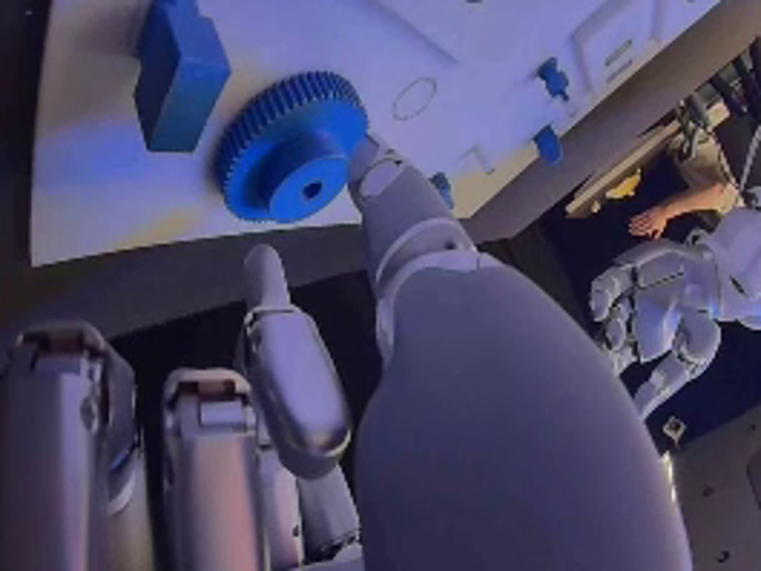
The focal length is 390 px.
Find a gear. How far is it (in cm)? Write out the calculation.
Location: (288, 147)
Edges: (231, 210), (355, 87)
Size in pixels = √((355 - 231)² + (210 - 87)²) = 175 px
Actual size ≈ 5.7 cm
Distance = focal length × actual size / size in pixels = 390 × 5.7 / 175 = 12.7 cm
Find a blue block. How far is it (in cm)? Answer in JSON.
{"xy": [179, 61], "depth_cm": 6.2}
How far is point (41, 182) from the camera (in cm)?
8.7
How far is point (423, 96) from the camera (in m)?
0.167
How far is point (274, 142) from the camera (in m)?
0.122
